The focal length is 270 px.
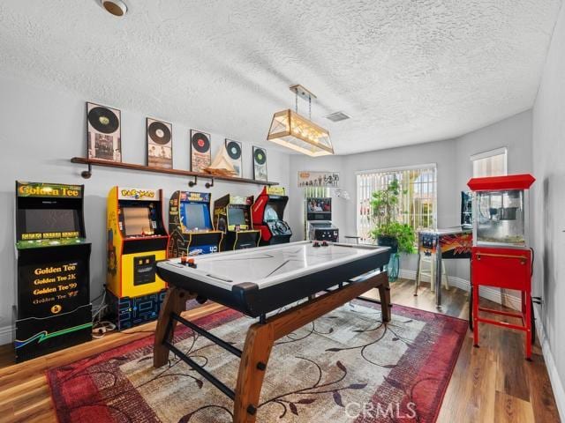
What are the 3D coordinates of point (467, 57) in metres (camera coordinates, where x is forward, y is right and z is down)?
(2.32, 1.58, -1.32)

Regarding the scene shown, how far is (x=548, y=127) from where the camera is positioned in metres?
2.33

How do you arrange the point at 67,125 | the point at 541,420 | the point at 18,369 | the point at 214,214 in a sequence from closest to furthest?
the point at 541,420 < the point at 18,369 < the point at 67,125 < the point at 214,214

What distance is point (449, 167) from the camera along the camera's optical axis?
490cm

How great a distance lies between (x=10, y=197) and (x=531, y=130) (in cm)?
599

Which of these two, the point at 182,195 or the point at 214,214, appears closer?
the point at 182,195

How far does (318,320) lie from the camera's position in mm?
3211

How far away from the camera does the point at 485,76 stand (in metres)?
2.63

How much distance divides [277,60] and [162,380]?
2754 millimetres

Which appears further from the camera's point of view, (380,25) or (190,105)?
(190,105)

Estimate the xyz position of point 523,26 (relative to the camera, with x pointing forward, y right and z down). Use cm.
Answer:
(194, 172, -132)

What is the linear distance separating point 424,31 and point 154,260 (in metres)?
3.40

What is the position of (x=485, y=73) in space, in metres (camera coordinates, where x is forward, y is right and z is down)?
(2.58, 1.94, -1.32)

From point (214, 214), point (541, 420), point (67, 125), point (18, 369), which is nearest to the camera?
point (541, 420)

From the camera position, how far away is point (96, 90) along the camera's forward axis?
2.95 metres

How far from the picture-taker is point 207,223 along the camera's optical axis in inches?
160

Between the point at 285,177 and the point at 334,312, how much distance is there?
331cm

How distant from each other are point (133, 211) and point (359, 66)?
2974mm

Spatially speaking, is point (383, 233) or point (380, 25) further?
point (383, 233)

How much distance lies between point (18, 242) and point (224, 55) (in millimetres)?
2439

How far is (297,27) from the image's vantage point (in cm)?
195

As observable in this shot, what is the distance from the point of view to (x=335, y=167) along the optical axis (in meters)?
6.24

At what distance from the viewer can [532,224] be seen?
3.36m
